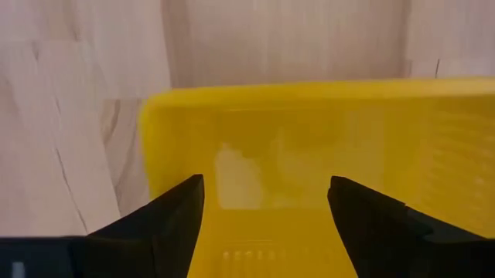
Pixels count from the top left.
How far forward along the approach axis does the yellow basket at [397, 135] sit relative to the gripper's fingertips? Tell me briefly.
Still 5.1 cm.
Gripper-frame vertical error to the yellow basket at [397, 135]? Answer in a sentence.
Offset is 0.4 cm up.
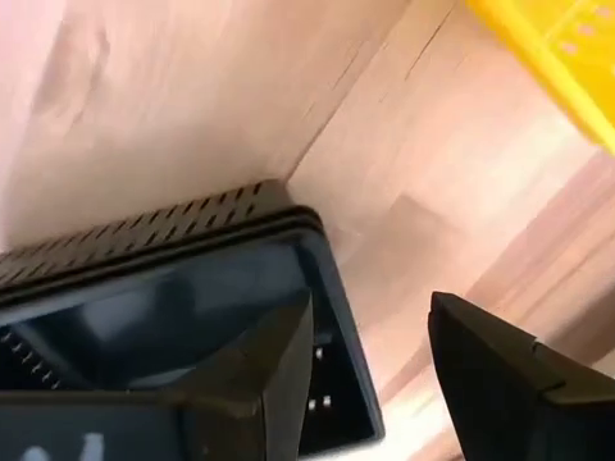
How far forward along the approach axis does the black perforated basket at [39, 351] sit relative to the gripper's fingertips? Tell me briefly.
Still 6.6 cm.
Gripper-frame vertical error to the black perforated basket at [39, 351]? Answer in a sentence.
Offset is 6.5 cm down.
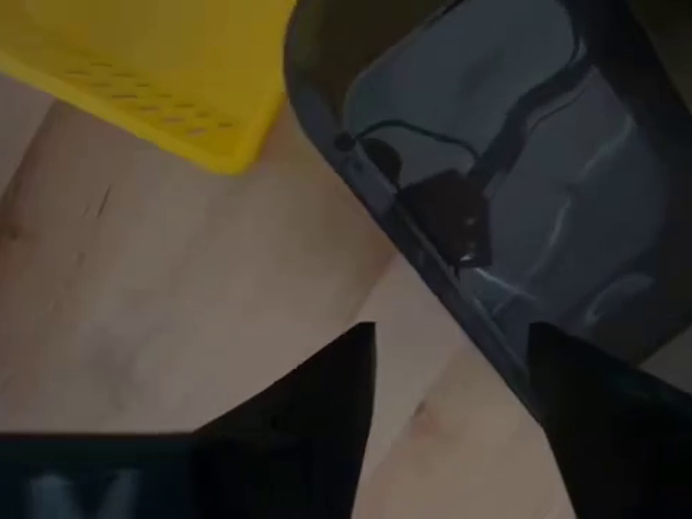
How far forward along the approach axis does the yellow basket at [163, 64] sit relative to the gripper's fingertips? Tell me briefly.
Still 9.5 cm.
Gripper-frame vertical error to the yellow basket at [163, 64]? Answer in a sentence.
Offset is 6.7 cm up.
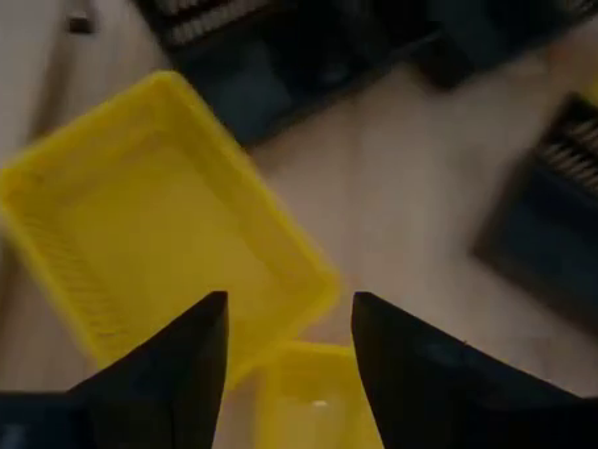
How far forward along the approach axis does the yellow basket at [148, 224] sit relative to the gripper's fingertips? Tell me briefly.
Still 15.6 cm.
